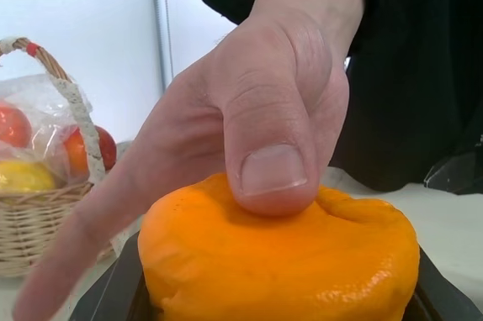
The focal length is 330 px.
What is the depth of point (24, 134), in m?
0.366
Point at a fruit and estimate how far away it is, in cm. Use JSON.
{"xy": [278, 285], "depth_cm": 5.5}
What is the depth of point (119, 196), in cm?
14.7
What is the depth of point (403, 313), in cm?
6.2
